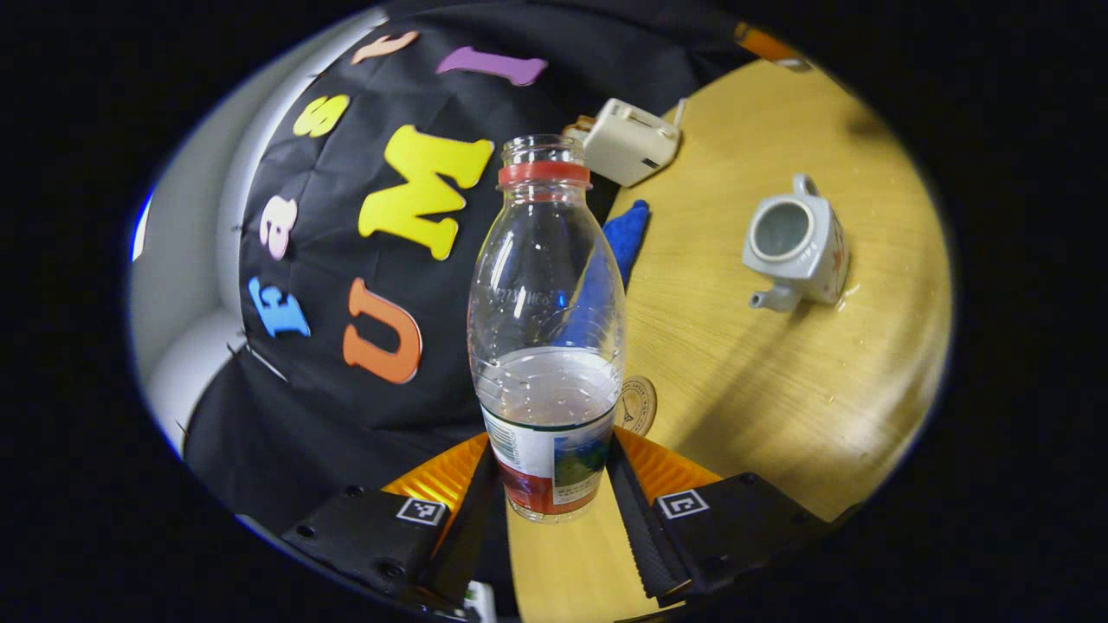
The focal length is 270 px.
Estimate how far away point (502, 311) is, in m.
0.085
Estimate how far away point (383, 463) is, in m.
0.597
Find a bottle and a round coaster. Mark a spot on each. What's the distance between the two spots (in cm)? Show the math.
Bottle: pixel (544, 317), depth ≈ 8.3 cm
Round coaster: pixel (636, 405), depth ≈ 28.0 cm
Offset in the image plane ≈ 14.9 cm
Depth offset = 28.0 - 8.3 = 19.7 cm
Distance = √(offset in the image plane² + depth offset²) = √(14.9² + 19.7²) = 24.7 cm
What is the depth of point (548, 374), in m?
0.085
